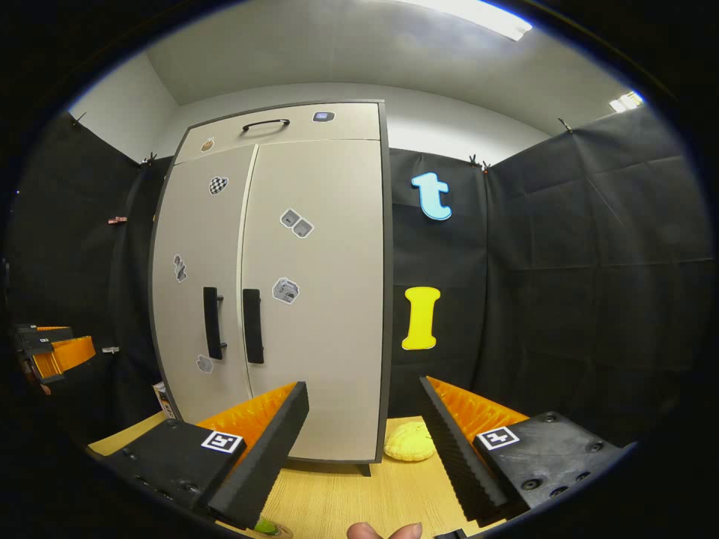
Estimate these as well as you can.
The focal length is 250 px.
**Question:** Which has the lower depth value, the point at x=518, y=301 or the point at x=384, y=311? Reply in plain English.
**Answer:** That's the point at x=384, y=311.

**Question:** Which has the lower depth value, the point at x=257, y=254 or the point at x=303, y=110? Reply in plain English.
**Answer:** That's the point at x=257, y=254.

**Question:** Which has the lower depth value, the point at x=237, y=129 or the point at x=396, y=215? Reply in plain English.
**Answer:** That's the point at x=237, y=129.

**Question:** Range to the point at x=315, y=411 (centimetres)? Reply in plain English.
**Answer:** The depth is 37.7 centimeters.

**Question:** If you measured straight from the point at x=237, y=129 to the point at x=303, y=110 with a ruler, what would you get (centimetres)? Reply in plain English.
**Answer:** 16.9 centimeters

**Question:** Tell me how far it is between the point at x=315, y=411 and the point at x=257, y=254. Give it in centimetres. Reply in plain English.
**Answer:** Just about 34.4 centimeters.

